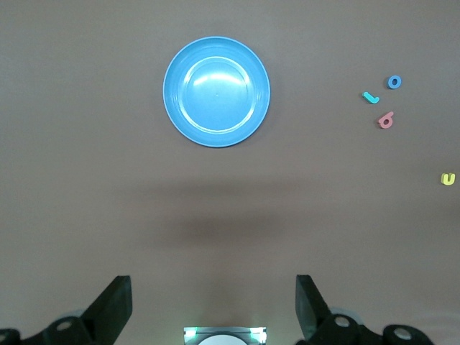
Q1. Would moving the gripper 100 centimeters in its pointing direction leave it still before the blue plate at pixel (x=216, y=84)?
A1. No

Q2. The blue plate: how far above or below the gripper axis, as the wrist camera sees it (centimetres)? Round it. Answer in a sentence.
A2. The blue plate is 20 centimeters up.

